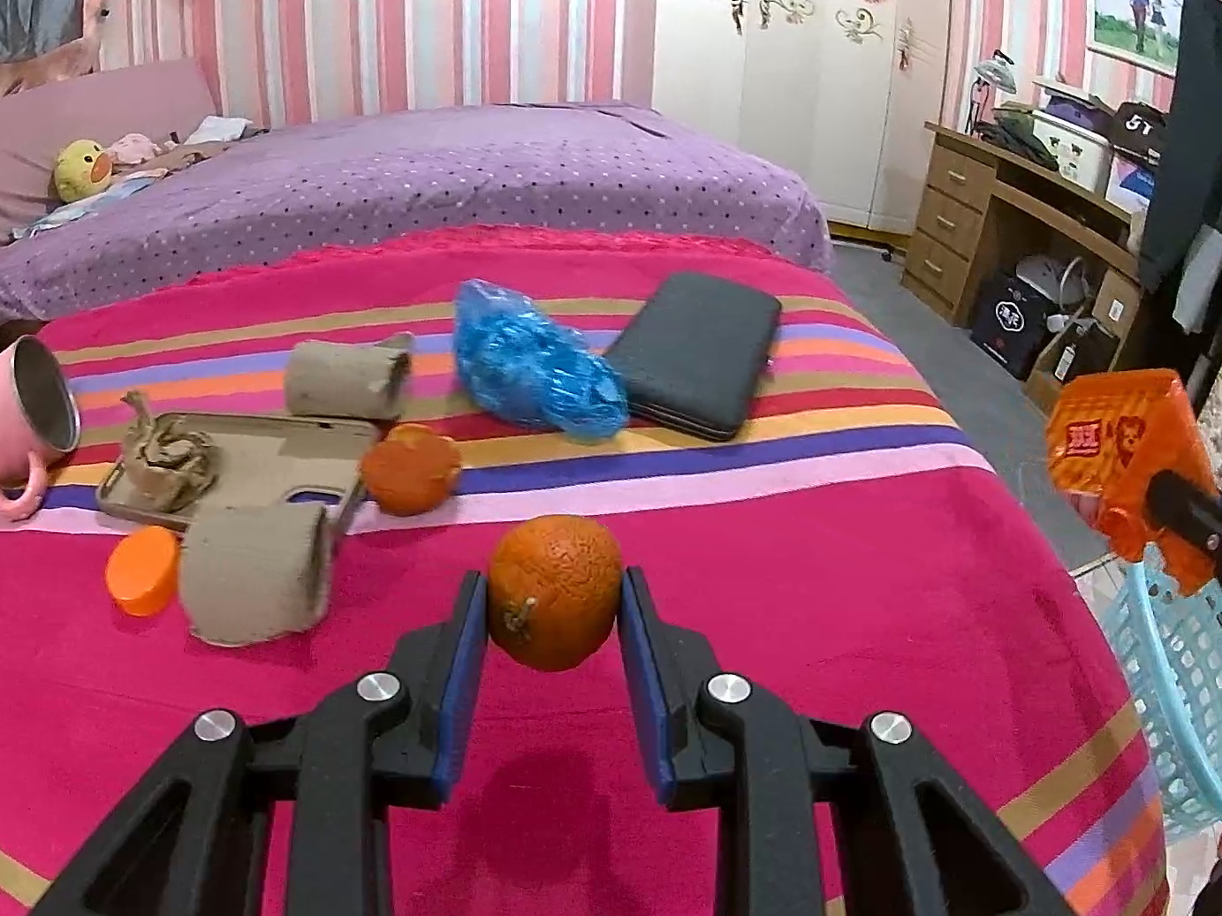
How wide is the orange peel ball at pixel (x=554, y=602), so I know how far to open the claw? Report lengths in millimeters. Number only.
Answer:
28
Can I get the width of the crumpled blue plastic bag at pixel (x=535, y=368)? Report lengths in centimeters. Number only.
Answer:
5.2
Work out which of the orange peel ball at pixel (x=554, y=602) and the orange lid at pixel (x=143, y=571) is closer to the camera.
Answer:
orange peel ball
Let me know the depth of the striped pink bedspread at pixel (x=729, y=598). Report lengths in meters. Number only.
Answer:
0.183
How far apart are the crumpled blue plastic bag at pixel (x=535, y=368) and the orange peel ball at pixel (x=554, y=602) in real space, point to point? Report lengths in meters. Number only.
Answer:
0.145
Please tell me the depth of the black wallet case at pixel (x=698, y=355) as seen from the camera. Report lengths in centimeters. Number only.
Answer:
27.9
